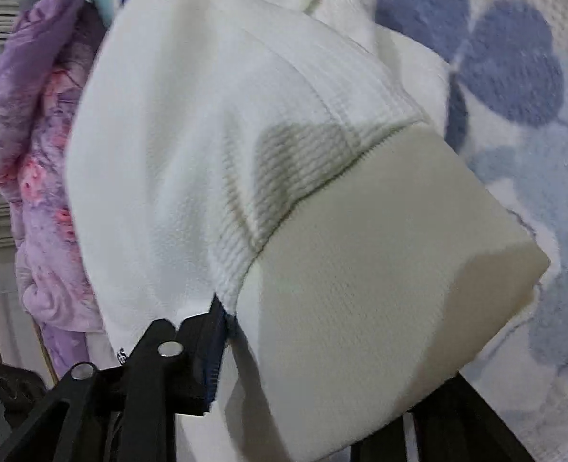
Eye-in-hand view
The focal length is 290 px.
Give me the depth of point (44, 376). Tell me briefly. Somewhere near 166.9 centimetres.
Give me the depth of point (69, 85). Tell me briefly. Somewhere near 35.1 centimetres.
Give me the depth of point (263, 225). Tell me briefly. Somewhere near 8.3 centimetres.
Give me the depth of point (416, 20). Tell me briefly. Somewhere near 11.4 centimetres.
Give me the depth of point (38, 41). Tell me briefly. Somewhere near 26.1 centimetres.
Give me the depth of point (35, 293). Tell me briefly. Somewhere near 64.4 centimetres.
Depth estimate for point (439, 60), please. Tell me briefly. About 11.2 centimetres from the camera.
